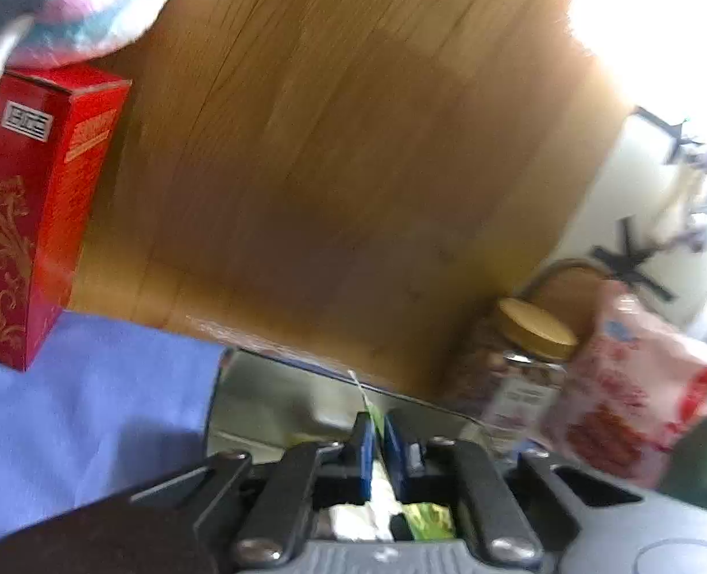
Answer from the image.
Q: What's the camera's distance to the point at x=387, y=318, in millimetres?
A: Approximately 429 millimetres.
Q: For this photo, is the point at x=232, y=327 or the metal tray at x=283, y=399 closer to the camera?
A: The metal tray at x=283, y=399.
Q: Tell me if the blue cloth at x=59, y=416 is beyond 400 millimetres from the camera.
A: No.
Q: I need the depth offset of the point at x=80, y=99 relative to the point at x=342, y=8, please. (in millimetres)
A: Approximately -90 millimetres.
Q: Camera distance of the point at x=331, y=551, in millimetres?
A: Approximately 59 millimetres.
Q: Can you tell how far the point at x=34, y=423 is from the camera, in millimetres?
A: Approximately 205 millimetres.
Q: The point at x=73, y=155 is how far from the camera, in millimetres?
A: Approximately 203 millimetres.
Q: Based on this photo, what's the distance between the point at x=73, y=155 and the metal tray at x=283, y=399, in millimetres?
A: Approximately 205 millimetres.
